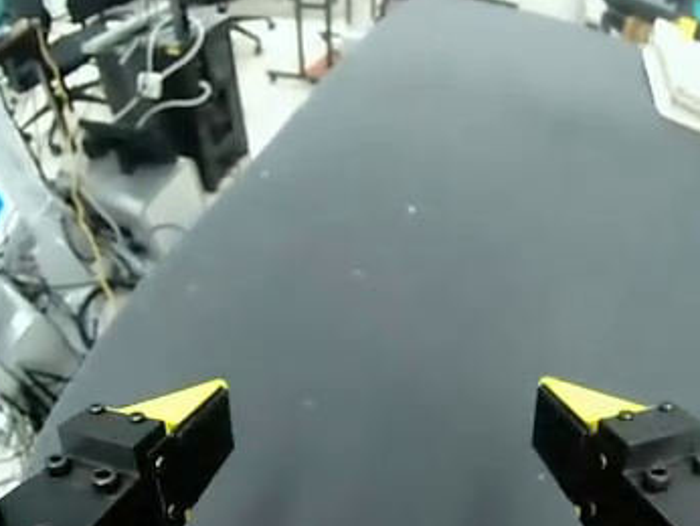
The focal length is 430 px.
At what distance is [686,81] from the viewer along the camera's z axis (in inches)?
16.19

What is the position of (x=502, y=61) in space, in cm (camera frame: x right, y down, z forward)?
(20.3, -26.8, 50.3)

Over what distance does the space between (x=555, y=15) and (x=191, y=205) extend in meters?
2.59

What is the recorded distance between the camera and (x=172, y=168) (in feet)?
3.49

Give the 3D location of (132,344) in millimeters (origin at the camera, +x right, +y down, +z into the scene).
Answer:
(-139, 54, 247)

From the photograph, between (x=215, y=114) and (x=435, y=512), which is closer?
(x=435, y=512)

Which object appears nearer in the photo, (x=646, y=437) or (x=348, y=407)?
(x=646, y=437)

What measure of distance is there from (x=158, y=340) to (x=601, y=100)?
547mm

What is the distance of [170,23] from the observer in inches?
43.81

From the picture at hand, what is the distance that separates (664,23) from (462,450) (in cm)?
72.2

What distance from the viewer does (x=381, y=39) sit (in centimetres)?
54.2

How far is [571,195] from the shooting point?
33.4cm

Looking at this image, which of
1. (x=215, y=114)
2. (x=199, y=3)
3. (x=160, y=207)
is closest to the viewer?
(x=160, y=207)

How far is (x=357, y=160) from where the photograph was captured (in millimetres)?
362

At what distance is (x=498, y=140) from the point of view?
382 mm

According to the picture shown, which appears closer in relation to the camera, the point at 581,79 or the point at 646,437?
the point at 646,437

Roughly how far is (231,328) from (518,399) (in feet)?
0.58

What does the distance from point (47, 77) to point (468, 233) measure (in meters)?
1.39

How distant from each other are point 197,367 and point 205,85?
1.21 metres

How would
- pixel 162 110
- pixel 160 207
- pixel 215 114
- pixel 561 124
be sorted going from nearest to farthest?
pixel 561 124 < pixel 160 207 < pixel 162 110 < pixel 215 114

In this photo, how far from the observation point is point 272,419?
0.725 ft

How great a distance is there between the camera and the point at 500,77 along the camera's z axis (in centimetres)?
47.3

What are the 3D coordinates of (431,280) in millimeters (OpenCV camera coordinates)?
(54, 12, 281)
